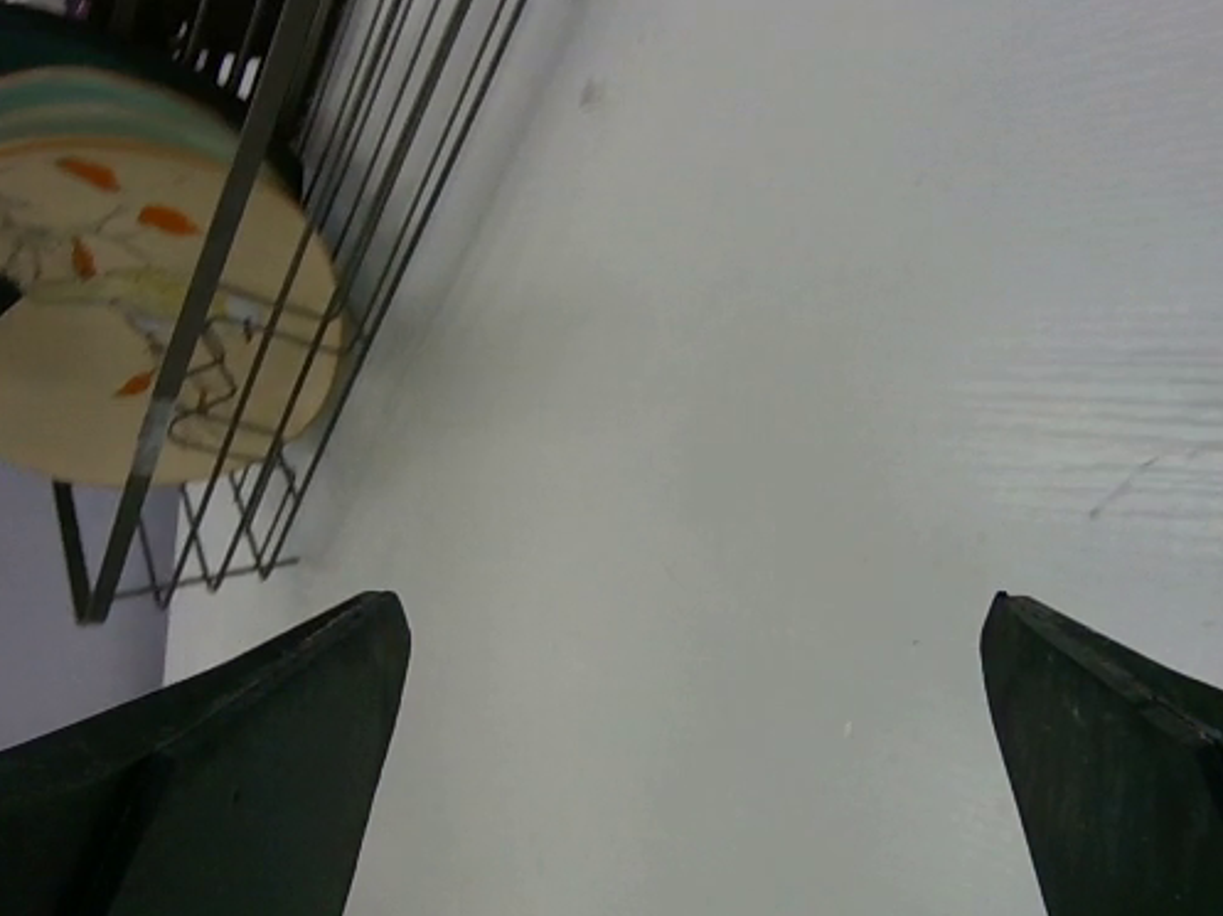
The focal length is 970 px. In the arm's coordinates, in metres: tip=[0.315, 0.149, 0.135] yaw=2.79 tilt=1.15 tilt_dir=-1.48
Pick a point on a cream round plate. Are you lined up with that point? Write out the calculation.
Cream round plate: at (92, 222)
Spot straight below the gripper: (1066, 604)
Offset right in the image ≈ -0.391 m
Offset up in the image ≈ 0.175 m
Image right, in the arm's axes = (cos(yaw), sin(yaw)) = (cos(2.79), sin(2.79)) = (-0.939, 0.344)
Image up, in the arm's axes = (-sin(yaw), cos(yaw)) = (-0.344, -0.939)
Move = offset right * image right + offset up * image up = -0.391 * (-0.939, 0.344) + 0.175 * (-0.344, -0.939) = (0.307, -0.299) m
New position = tip + move = (0.315, 0.149) + (0.307, -0.299) = (0.622, -0.150) m
Length of the move = sqrt(0.307^2 + (-0.299)^2) = 0.429 m
Lined up (within 0.02 m)? 0.429 >= 0.02, so no
